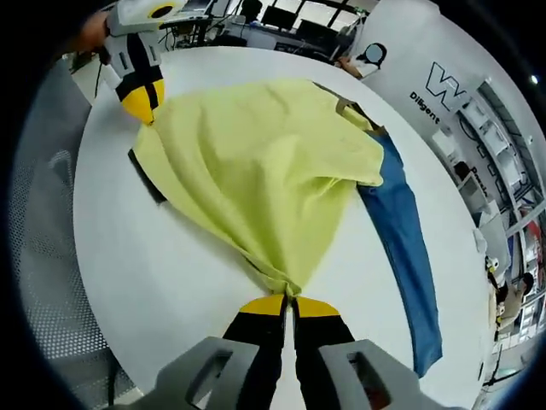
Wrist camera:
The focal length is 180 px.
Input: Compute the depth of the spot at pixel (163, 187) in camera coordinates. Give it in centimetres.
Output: around 12.8 centimetres
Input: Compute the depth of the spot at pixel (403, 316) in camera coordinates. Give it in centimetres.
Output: around 15.5 centimetres
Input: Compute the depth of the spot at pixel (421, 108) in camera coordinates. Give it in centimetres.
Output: around 153.5 centimetres
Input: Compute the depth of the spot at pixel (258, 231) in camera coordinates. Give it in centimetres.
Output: around 13.3 centimetres
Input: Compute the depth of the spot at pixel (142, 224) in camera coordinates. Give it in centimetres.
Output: around 11.4 centimetres
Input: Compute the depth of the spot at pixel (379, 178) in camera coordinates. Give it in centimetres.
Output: around 20.4 centimetres
